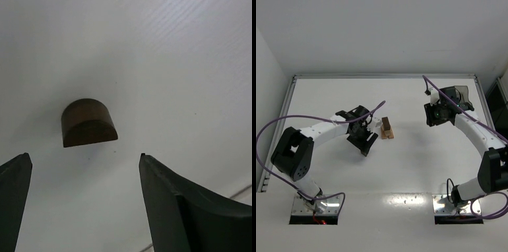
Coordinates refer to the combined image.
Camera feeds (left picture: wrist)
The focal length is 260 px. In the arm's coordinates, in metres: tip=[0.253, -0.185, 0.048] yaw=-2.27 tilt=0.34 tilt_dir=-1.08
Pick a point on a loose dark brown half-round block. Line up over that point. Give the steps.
Loose dark brown half-round block: pixel (88, 122)
Spot straight below the gripper: (81, 143)
Gap right in the image ~ 0.005 m
Gap up in the image ~ 0.014 m
Image right, in the arm's axes = (cos(yaw), sin(yaw)) = (cos(-2.27), sin(-2.27)) = (-0.644, -0.765)
Image up, in the arm's axes = (-sin(yaw), cos(yaw)) = (0.765, -0.644)
Move = gap right * image right + gap up * image up = 0.005 * (-0.644, -0.765) + 0.014 * (0.765, -0.644) = (0.007, -0.013) m
Goal = tip + move = (0.253, -0.185) + (0.007, -0.013) = (0.260, -0.198) m
Length of the move = sqrt(0.007**2 + (-0.013)**2) = 0.015 m
Already lined up (within 0.02 m)? 0.015 < 0.02, so yes
